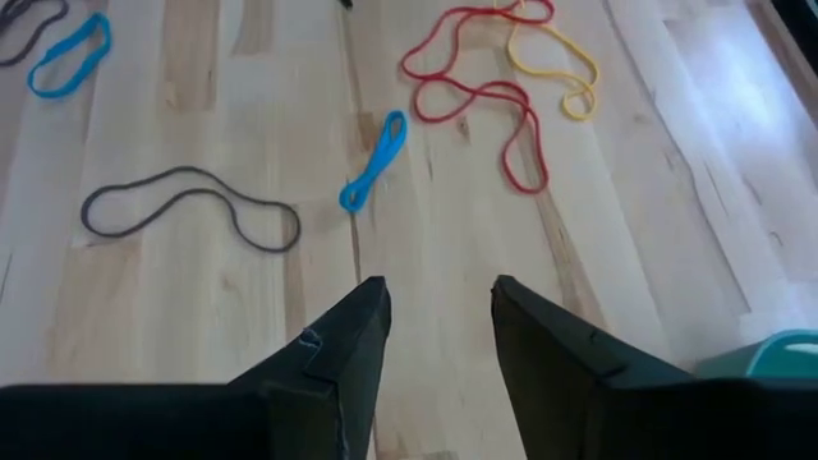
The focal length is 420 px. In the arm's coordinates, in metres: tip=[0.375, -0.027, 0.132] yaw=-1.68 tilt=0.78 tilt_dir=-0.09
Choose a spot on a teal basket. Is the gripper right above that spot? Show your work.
Teal basket: at (782, 358)
Where the gripper would land: (430, 357)
Offset right in the image ≈ 0.169 m
Offset up in the image ≈ -0.005 m
Image right, in the arm's axes = (cos(yaw), sin(yaw)) = (cos(-1.68), sin(-1.68)) = (-0.109, -0.994)
Image up, in the arm's axes = (-sin(yaw), cos(yaw)) = (0.994, -0.109)
Move = offset right × image right + offset up × image up = 0.169 × (-0.109, -0.994) + (-0.005) × (0.994, -0.109) = (-0.023, -0.167) m
Goal = tip + move = (0.375, -0.027) + (-0.023, -0.167) = (0.352, -0.194) m
Length of the move = √((-0.023)² + (-0.167)²) = 0.169 m
Lined up (within 0.02 m)? 0.169 ≥ 0.02, so no
